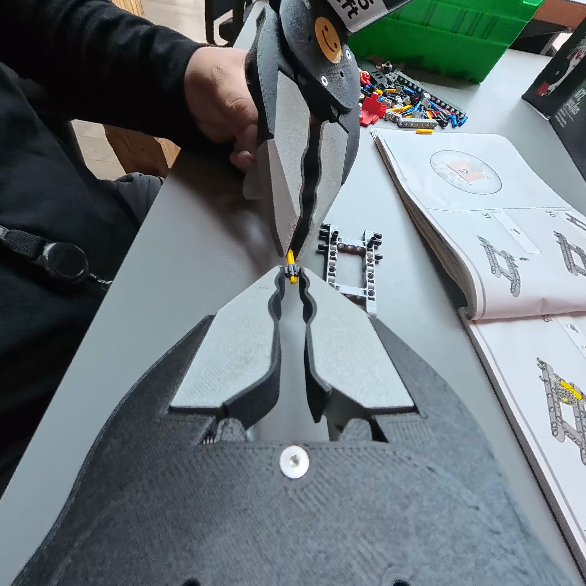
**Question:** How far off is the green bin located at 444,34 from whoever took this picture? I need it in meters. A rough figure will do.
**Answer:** The green bin located at 444,34 sits about 0.38 meters away.

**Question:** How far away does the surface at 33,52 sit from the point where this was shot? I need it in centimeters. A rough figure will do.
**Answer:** It's about 21 centimeters away.

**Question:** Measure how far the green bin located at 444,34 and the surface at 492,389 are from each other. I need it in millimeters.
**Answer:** The distance is about 522 millimeters.

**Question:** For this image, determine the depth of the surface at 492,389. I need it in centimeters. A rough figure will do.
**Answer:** Approximately 17 centimeters.

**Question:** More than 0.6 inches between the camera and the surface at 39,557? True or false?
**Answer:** True.

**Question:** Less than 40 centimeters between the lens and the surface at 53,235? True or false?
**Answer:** True.

